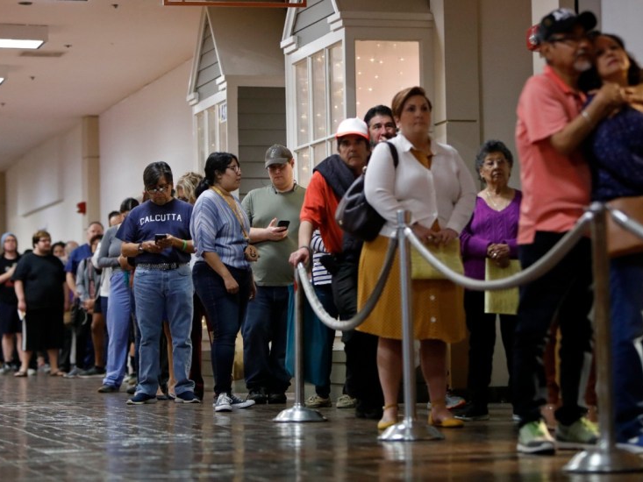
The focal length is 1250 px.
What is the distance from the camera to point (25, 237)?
28.4 meters

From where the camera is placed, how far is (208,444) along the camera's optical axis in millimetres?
5333

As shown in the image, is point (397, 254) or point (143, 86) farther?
point (143, 86)

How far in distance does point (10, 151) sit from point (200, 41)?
14.1 metres

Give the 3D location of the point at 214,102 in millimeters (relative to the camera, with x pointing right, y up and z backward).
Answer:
(-1114, 1438, -13032)

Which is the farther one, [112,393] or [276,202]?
[112,393]

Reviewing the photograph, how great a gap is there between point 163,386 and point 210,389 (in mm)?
1558

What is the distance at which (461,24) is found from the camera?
9015mm

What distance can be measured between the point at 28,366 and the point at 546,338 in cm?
1115

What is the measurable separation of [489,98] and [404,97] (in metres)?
3.31

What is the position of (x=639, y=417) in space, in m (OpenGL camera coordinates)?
(1.14, -0.63, -4.48)

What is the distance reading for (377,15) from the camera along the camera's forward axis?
9339 mm

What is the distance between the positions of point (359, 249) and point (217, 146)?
6752 millimetres

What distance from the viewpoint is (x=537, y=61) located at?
7270 mm

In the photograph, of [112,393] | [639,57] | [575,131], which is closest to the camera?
[575,131]

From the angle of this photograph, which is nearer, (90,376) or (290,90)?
(290,90)

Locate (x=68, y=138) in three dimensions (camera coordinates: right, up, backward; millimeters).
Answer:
(-4742, 1934, -23485)

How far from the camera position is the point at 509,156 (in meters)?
6.85

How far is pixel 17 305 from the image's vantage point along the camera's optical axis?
1523cm

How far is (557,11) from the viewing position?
4.55 metres

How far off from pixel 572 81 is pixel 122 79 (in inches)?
568

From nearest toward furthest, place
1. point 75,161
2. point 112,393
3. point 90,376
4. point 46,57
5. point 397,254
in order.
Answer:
point 397,254 < point 112,393 < point 90,376 < point 46,57 < point 75,161

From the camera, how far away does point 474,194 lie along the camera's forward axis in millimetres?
5794
